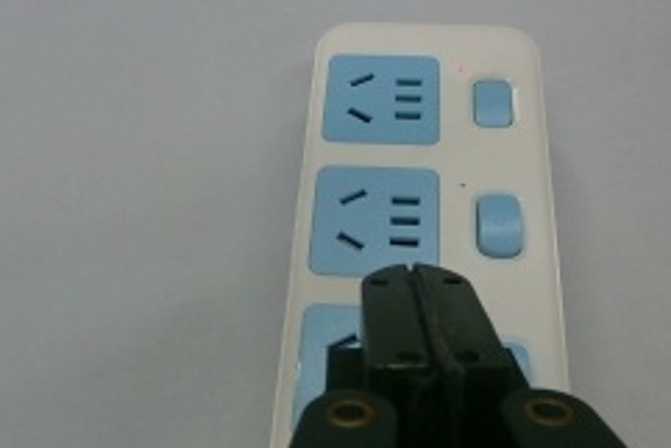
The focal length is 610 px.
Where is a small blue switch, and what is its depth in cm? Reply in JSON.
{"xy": [499, 210], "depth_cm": 16.6}
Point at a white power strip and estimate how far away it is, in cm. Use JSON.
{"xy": [424, 176], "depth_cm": 17.0}
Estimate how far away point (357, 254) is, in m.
0.161
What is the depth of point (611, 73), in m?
0.224
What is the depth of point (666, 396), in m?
0.174
